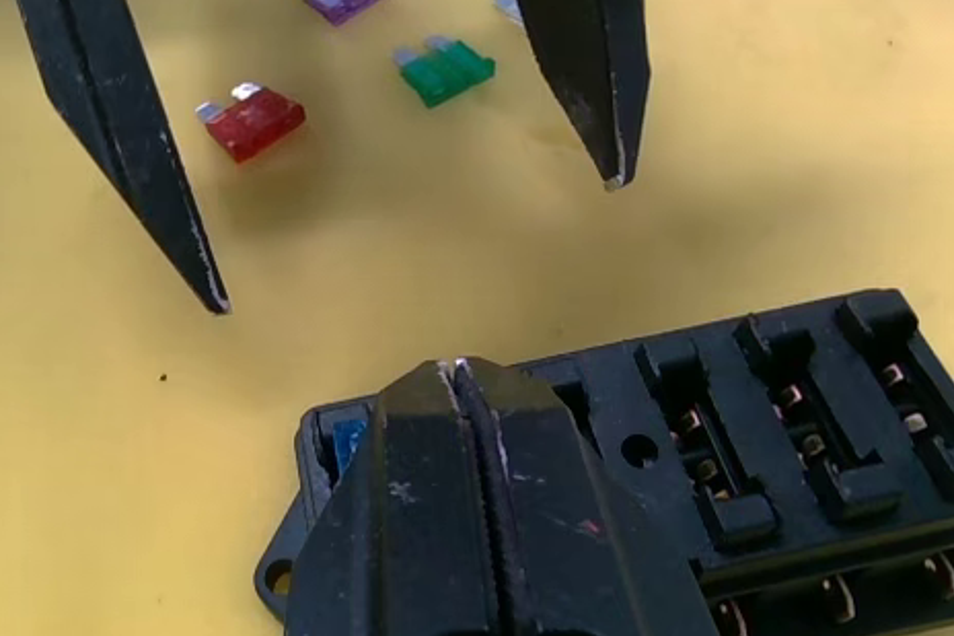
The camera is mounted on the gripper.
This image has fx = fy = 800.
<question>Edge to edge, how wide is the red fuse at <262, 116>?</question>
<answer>1.8 cm or so.</answer>
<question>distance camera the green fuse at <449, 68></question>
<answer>It's 18.4 cm away.</answer>
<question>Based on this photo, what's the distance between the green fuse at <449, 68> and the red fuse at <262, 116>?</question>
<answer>roughly 4.5 cm</answer>
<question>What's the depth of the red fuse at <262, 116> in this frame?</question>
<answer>It's roughly 17.4 cm from the lens.</answer>
